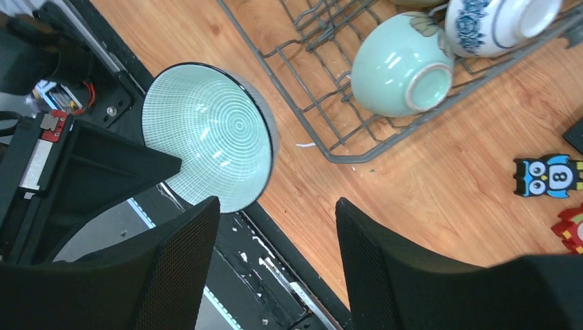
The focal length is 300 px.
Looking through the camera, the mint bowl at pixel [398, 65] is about 0.297 meters away.
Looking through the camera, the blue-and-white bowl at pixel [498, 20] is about 0.293 meters away.
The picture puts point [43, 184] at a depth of 0.164 meters.
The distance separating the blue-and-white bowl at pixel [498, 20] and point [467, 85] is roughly 0.066 meters.
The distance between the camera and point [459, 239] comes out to 0.406 meters.
